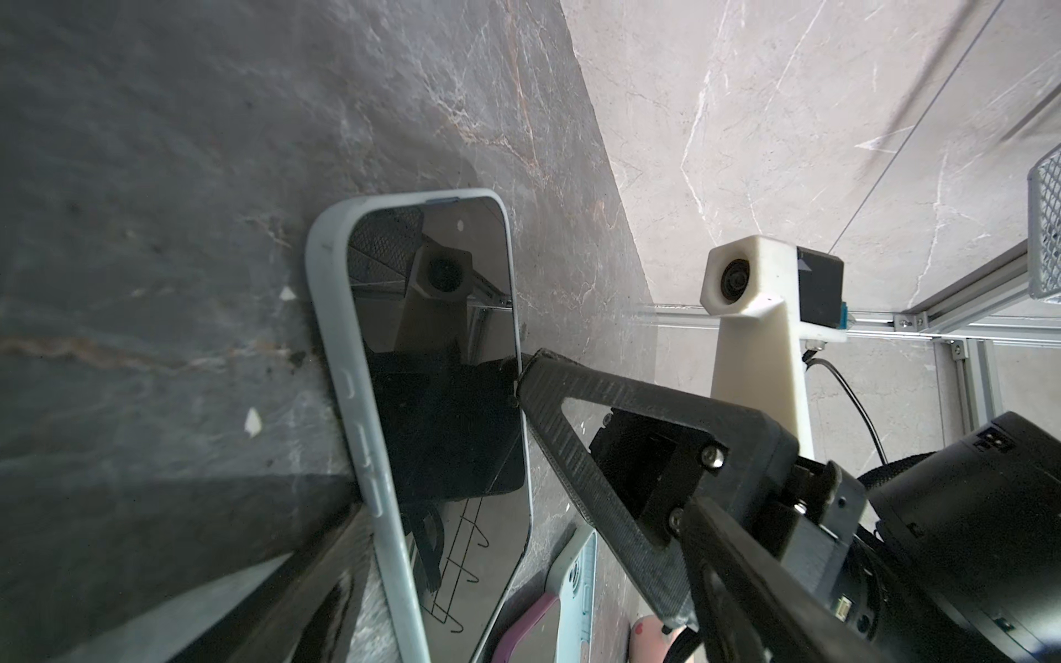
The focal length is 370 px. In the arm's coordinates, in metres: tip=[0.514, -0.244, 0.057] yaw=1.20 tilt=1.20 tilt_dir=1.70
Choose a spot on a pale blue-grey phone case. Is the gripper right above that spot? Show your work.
Pale blue-grey phone case: pixel (343, 354)
Going straight down, the gripper lands at: (420, 503)
Gap right in the picture ≈ -0.024 m
Gap up in the picture ≈ 0.043 m
Picture right, in the arm's axes = (cos(yaw), sin(yaw)) = (cos(1.20), sin(1.20)) = (0.362, 0.932)
Picture up, in the arm's axes = (-sin(yaw), cos(yaw)) = (-0.932, 0.362)
Move = gap right × picture right + gap up × picture up = -0.024 × (0.362, 0.932) + 0.043 × (-0.932, 0.362) = (-0.049, -0.007) m
Goal = tip + move = (0.514, -0.244) + (-0.049, -0.007) = (0.465, -0.251) m
Length of the move = √((-0.049)² + (-0.007)²) = 0.049 m
Lined up (within 0.02 m)? 0.049 ≥ 0.02, so no
